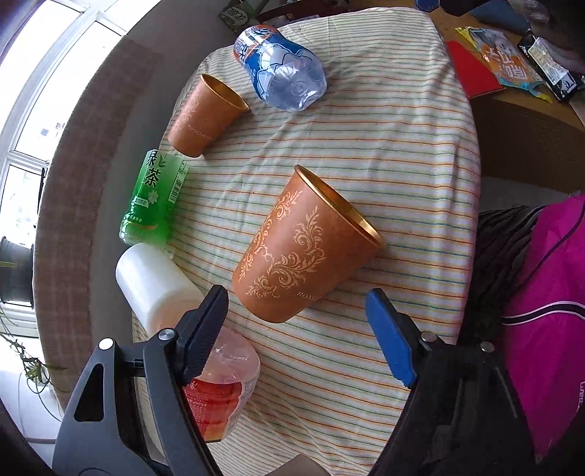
range to the point at (263, 155) (cm):
20.8
the point at (367, 134) depth estimate (cm):
16.7
range to the point at (446, 196) (cm):
12.9
the point at (277, 416) camera depth (cm):
15.7
distance between the point at (277, 416) and the point at (316, 279) (cm):
15.3
